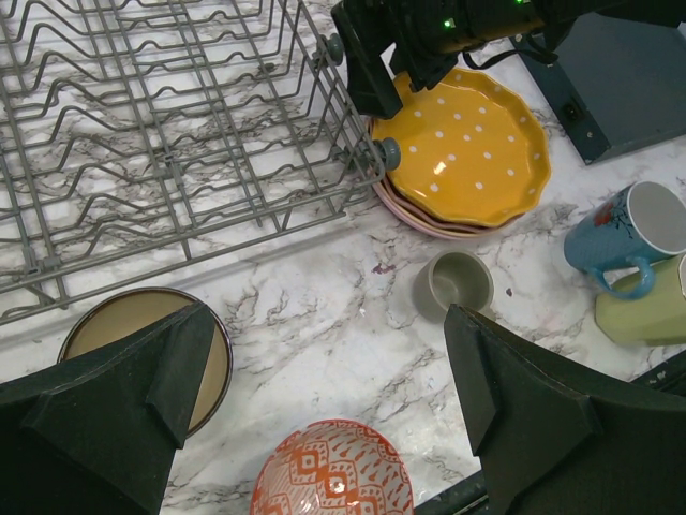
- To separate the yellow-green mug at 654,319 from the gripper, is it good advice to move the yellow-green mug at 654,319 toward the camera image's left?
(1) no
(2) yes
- (1)
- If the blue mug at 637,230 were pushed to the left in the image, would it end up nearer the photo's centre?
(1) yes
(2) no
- (1)
